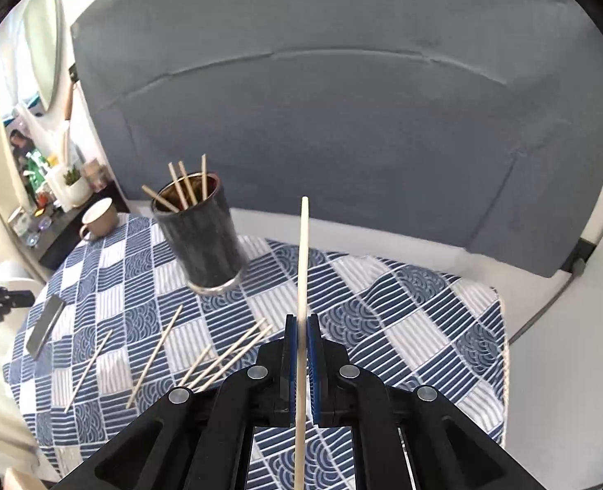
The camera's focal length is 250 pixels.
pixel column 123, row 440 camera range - 3.7 centimetres
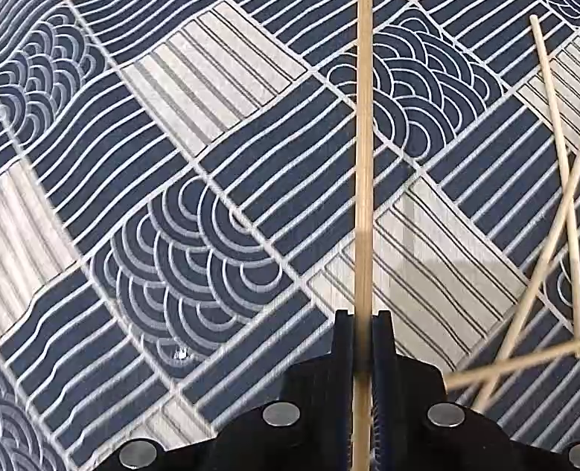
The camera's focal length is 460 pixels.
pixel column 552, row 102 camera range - 21.0 centimetres
